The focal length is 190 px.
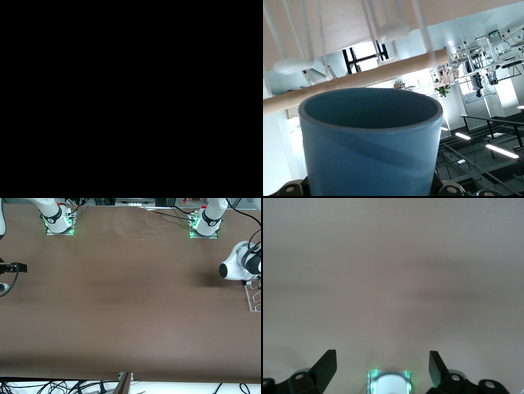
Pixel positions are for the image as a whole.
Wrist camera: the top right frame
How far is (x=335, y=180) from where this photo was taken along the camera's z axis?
7.8 centimetres

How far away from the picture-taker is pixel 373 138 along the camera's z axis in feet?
0.230

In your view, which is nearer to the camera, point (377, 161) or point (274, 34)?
point (377, 161)

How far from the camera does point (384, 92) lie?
0.132m

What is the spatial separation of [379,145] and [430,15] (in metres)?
0.500

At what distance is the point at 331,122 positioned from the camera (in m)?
0.122

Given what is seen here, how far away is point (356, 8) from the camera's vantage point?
14.12 inches

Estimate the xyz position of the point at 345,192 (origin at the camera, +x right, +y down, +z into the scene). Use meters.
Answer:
(-0.020, 0.039, 0.078)

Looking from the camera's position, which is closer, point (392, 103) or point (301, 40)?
point (392, 103)

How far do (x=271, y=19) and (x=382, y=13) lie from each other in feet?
0.684

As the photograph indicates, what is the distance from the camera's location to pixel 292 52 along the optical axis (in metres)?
0.467

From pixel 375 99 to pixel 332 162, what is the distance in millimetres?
63

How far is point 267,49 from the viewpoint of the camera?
409 mm

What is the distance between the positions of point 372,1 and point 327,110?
0.296 meters

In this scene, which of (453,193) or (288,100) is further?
(288,100)

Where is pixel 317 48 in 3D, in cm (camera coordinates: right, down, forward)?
(-19.8, -12.9, 49.0)

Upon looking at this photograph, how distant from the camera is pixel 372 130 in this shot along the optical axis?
7.0 cm
